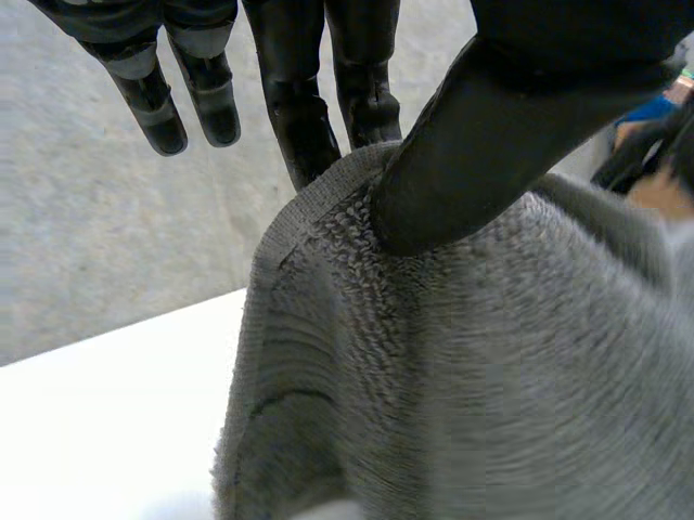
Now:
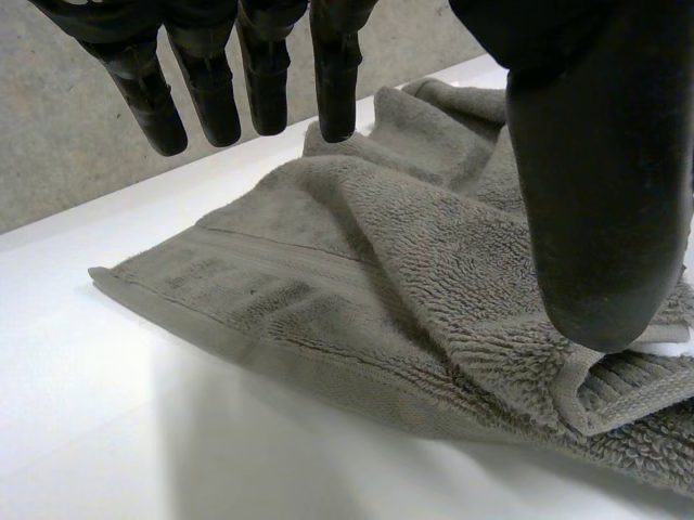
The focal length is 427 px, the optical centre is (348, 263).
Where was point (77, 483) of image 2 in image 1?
out of view
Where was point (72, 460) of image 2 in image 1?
out of view
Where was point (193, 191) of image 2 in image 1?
[153, 367]
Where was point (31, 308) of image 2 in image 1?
out of view
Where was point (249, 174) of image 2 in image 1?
[219, 353]
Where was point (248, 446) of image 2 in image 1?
out of view
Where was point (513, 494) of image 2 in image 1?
out of view
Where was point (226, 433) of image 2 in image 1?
out of view
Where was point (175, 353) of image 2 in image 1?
out of view
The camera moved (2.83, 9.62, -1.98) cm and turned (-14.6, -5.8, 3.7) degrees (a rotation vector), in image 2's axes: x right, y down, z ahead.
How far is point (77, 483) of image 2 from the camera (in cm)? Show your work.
Match in image 1: out of view, so can't triangulate
Estimated depth: about 18.4 cm
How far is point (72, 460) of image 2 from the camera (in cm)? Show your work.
Match in image 1: out of view, so can't triangulate
Estimated depth: about 19.5 cm
